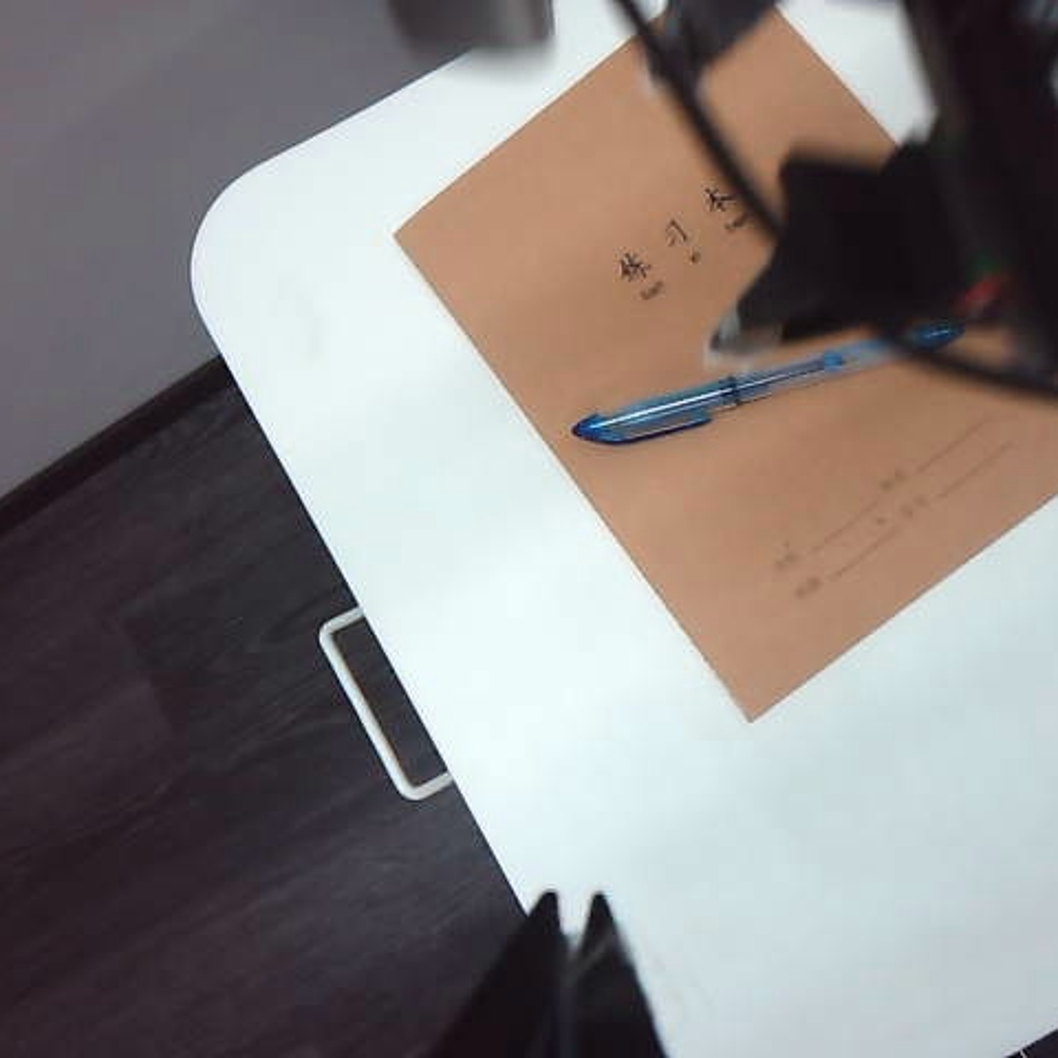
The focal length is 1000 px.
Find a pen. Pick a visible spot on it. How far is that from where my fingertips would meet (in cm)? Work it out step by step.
Where the fingertips would meet: pixel (568, 932), depth ≈ 9.5 cm
Pen: pixel (679, 408), depth ≈ 38.8 cm
Forward = object depth − fingertip depth = 38.8 − 9.5 = 29.3 cm
Right of the fingertips ≈ 1.4 cm
Down from the fingertips ≈ -8.6 cm
Straight-line distance = √(forward² + right² + down²) = √(29.3² + 1.4² + (-8.6)²) = 30.6 cm
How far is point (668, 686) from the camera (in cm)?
38.3
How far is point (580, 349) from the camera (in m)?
0.408
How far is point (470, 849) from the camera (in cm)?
110.9
